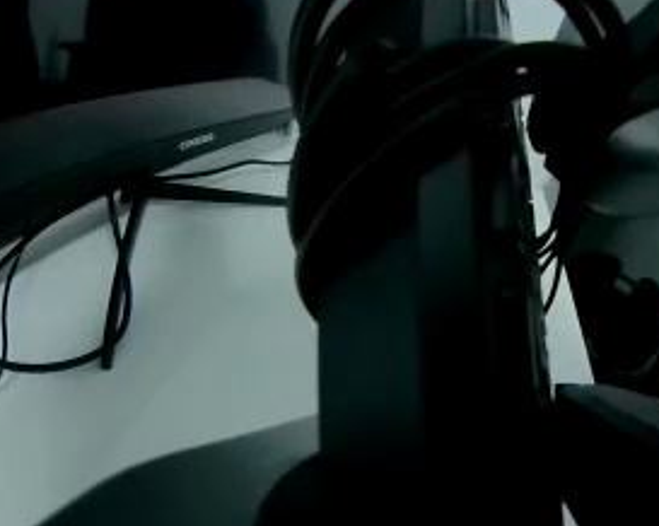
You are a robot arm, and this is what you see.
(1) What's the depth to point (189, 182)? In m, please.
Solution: Roughly 0.487 meters from the viewpoint.
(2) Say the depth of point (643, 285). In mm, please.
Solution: Somewhere near 702 millimeters.
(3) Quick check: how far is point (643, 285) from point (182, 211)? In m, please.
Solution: ~0.996 meters
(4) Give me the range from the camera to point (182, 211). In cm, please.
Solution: About 46.2 centimeters.
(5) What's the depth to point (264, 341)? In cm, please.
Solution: It's roughly 34.3 centimeters from the lens.
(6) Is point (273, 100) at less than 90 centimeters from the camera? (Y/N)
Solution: Y.
